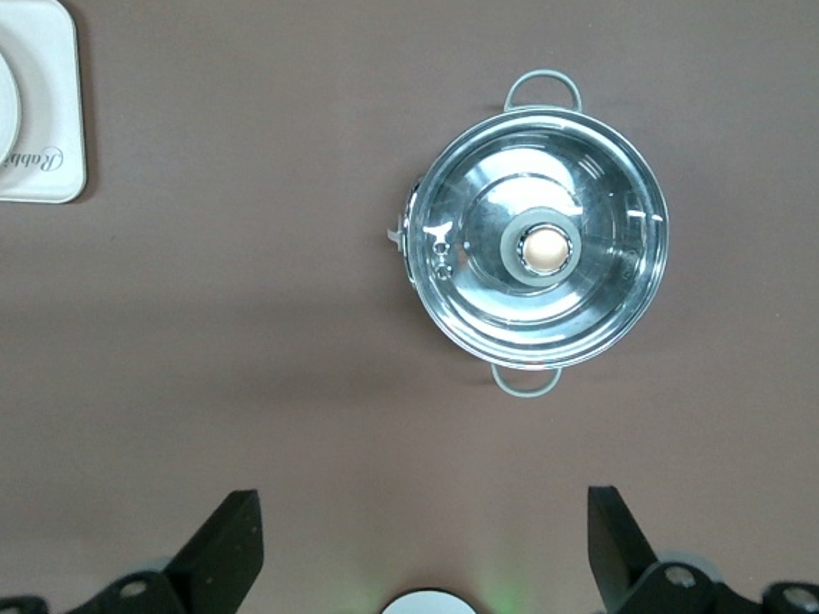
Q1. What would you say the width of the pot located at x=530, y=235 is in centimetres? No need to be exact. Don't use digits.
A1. Twenty-four centimetres

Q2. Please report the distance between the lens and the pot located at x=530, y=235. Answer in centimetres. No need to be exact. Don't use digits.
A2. Forty-six centimetres

